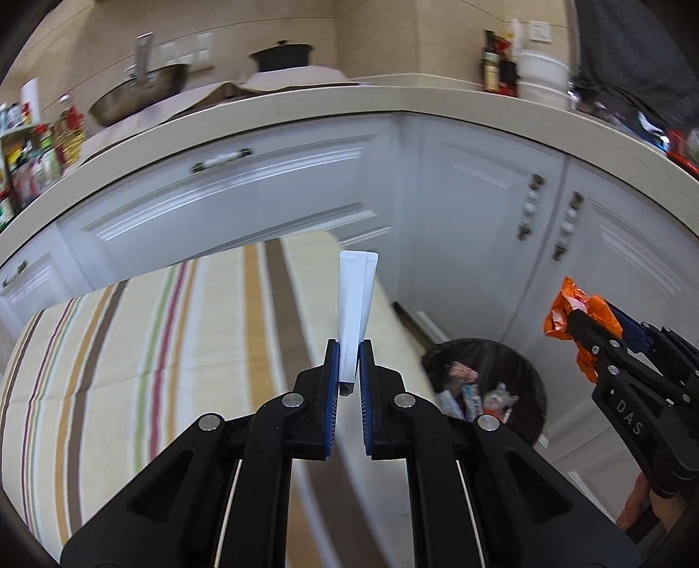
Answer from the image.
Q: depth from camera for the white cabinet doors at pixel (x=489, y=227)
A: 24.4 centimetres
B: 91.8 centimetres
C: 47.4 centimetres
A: C: 47.4 centimetres
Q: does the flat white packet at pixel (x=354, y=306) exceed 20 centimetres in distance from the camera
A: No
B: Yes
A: A: No
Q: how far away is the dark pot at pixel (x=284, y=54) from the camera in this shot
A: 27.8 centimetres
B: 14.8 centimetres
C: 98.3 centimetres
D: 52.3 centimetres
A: D: 52.3 centimetres
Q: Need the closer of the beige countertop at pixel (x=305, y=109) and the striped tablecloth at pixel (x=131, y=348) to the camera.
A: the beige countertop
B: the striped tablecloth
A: B: the striped tablecloth
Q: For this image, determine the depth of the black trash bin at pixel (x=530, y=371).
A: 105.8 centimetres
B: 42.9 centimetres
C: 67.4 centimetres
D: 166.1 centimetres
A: B: 42.9 centimetres
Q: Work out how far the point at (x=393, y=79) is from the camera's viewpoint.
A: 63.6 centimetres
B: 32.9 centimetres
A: A: 63.6 centimetres
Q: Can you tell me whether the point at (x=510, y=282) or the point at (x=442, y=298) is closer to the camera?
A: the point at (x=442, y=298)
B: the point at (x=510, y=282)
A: B: the point at (x=510, y=282)
